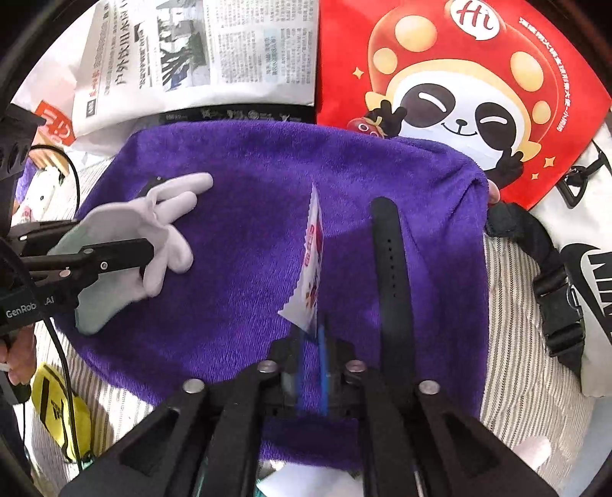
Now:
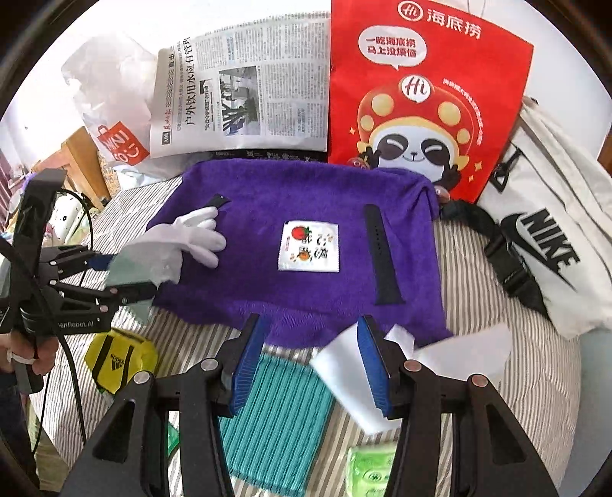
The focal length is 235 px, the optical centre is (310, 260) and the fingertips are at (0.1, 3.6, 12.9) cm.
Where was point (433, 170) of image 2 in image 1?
[487, 154]
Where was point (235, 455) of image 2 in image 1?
out of view
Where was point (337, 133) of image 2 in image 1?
[332, 77]
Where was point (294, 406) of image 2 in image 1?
out of view
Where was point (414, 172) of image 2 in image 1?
[458, 151]
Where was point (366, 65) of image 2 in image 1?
out of view
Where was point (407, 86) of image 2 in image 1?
[461, 12]
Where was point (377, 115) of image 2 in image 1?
[405, 50]
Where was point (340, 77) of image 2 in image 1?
out of view
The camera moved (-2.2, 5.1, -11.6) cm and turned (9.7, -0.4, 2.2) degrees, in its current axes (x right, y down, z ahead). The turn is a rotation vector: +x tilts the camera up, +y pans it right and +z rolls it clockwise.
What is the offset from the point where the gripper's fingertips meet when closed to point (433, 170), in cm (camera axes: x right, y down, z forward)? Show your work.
In image 1: (487, 154)
Lens distortion: too large to triangulate
Depth by eye ≈ 26.2 cm
Right of the camera ≈ 16.1 cm
Down from the camera ≈ -11.8 cm
Offset = (right, down, depth) − fingertips = (16.1, -11.8, 26.2) − (0.1, 3.6, 12.9) = (16.0, -15.4, 13.3) cm
Would the fingertips close on that exact spot? no
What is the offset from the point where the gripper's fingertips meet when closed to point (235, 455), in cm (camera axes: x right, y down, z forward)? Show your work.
In image 1: out of view, so can't triangulate
Depth by eye ≈ 13.2 cm
Right of the camera ≈ -6.0 cm
Down from the camera ≈ 15.6 cm
Offset = (right, down, depth) − fingertips = (-6.0, 15.6, 13.2) − (0.1, 3.6, 12.9) = (-6.1, 12.0, 0.3) cm
Would the fingertips close on that exact spot? no
